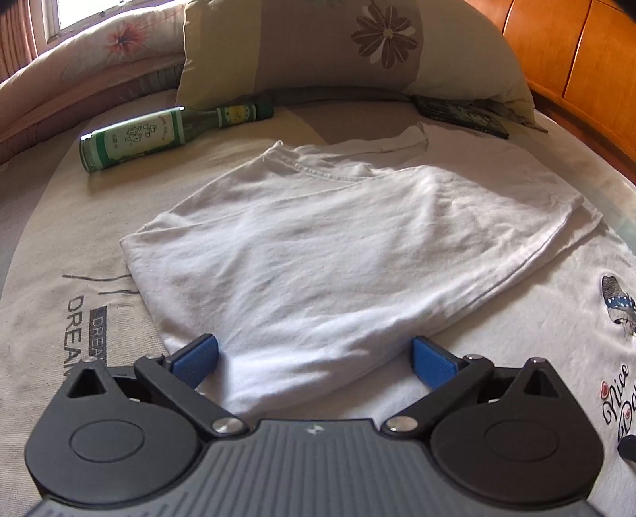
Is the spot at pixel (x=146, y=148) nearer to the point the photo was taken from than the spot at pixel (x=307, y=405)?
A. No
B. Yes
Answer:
A
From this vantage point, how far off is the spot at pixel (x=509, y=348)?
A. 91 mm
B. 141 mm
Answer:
B
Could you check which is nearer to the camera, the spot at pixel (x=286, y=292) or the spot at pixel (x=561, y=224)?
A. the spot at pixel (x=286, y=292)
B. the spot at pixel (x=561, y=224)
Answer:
A
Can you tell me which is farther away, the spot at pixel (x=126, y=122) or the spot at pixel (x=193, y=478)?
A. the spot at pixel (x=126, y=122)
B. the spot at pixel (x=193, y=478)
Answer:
A
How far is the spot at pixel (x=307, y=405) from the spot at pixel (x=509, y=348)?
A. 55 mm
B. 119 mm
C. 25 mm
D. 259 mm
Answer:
B
